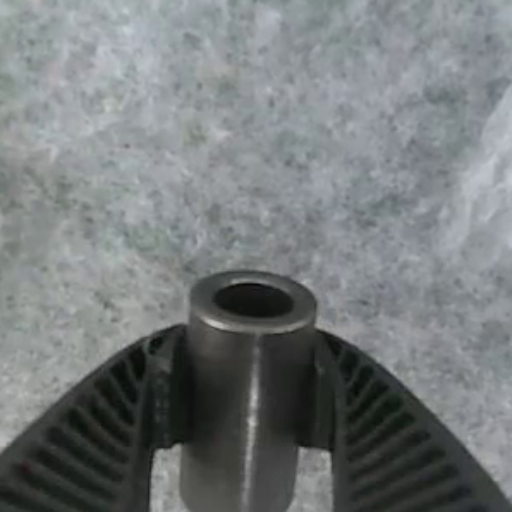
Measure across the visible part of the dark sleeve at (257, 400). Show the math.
True size ~ 1.8 cm
Edge pixels: (193, 398), (312, 402)
Size in pixels = sqrt((312 - 193)**2 + (402 - 398)**2) = 119 px
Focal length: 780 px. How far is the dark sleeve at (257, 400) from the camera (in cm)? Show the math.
Depth = focal length * true size / size in pixels = 780 * 1.8 / 119 = 11.8 cm
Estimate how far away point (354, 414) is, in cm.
10.9
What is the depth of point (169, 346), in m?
0.117
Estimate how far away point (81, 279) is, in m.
0.137
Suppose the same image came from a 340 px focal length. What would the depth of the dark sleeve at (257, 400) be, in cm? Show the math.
Depth = focal length * true size / size in pixels = 340 * 1.8 / 119 = 5.1 cm
